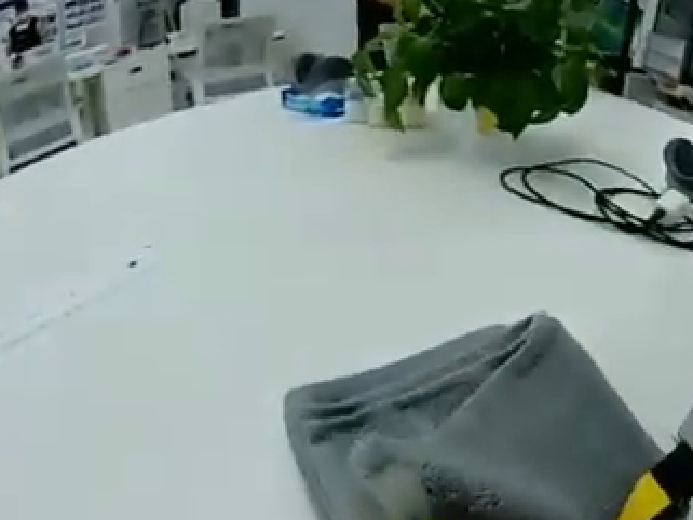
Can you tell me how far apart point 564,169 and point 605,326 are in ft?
1.307

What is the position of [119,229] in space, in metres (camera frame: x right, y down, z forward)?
(-0.275, -0.044, 0.507)

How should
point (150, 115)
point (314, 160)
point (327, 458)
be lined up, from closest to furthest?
point (327, 458), point (314, 160), point (150, 115)

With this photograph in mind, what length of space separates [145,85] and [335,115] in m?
1.948

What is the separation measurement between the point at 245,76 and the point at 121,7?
4.298ft

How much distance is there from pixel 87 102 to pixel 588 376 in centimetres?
266.7

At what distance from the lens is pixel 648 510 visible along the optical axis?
155mm

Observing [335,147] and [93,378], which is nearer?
[93,378]

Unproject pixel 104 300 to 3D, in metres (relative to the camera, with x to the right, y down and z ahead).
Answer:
(-0.231, 0.030, 0.392)

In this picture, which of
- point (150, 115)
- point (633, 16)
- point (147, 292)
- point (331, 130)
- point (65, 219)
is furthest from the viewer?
point (150, 115)

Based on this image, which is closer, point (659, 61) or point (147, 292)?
point (147, 292)

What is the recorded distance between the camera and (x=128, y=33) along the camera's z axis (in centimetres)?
274.1

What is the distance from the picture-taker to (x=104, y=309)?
380mm

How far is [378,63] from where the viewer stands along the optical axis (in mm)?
692

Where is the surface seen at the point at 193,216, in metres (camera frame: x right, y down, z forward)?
(-0.182, -0.054, 0.522)

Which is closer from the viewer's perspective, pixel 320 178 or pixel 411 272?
pixel 411 272

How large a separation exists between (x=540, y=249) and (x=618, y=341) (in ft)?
0.492

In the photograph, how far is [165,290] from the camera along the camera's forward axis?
0.402 meters

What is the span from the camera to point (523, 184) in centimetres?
60.4

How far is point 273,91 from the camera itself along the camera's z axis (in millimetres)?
1100

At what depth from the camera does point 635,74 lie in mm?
2557

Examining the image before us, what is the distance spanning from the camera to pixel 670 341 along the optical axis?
1.084 feet

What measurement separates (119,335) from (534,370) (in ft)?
1.047
